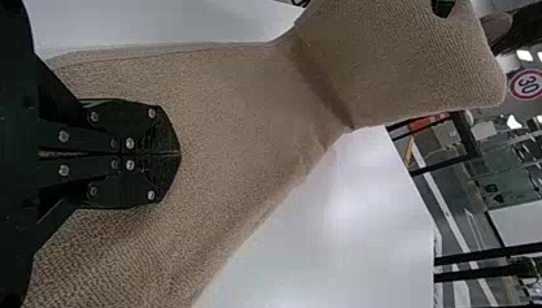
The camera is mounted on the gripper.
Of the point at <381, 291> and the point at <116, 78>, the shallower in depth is the point at <116, 78>.
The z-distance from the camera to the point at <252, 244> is 9.1 inches.
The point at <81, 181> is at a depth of 4.7 inches.
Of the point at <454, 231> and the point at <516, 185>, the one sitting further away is the point at <516, 185>.
